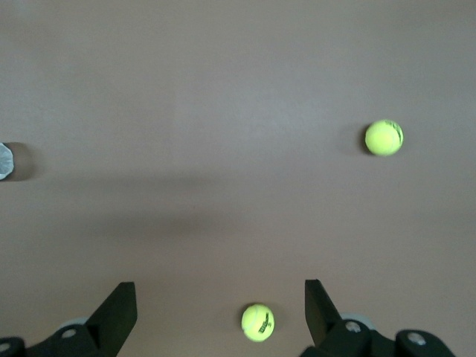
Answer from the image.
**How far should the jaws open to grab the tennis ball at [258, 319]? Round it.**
0.07 m.

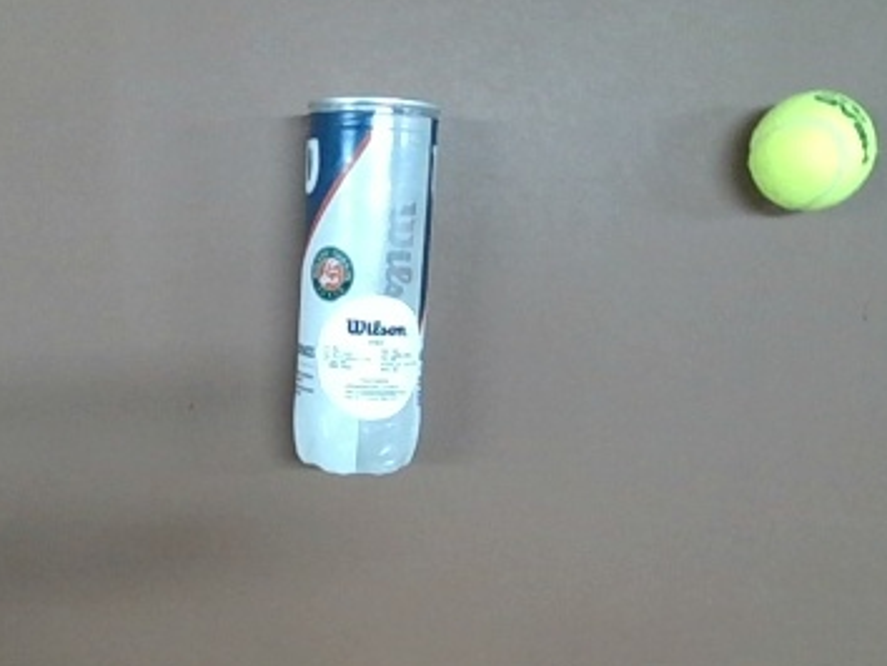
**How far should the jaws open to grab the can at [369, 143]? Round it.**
0.07 m.

